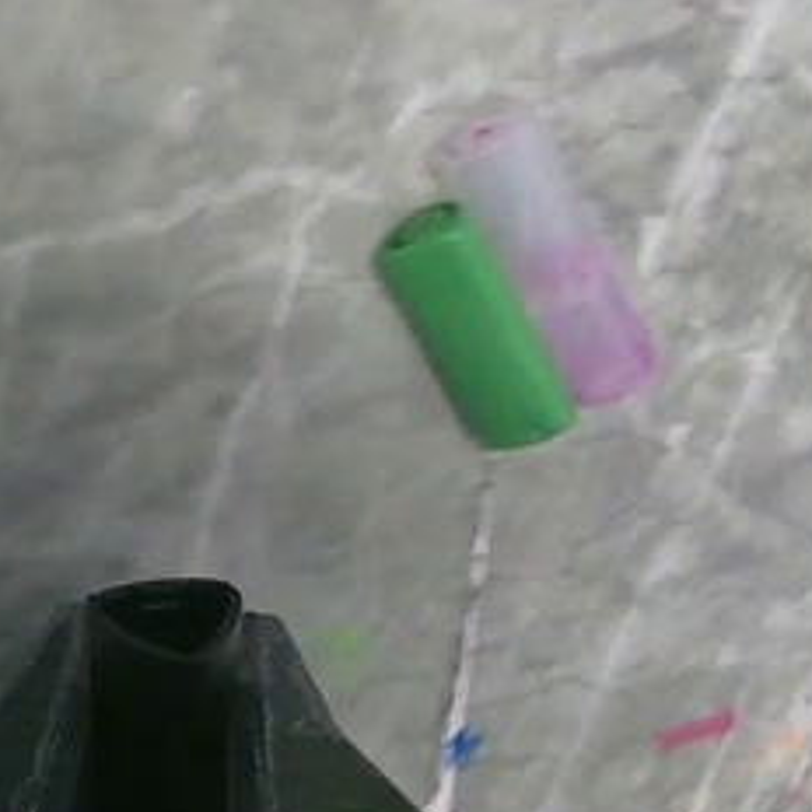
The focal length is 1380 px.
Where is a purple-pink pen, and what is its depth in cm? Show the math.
Location: (505, 169)
Opposite edges: (477, 123), (636, 390)
Span in pixels = sqrt((636 - 477)^2 + (390 - 123)^2) = 311 px
True span ≈ 3.9 cm
Distance from the camera = focal length * true span / span in pixels = 1380 * 3.9 / 311 = 17.3 cm
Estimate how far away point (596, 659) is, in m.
0.19
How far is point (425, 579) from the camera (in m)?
0.18
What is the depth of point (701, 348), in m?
0.19
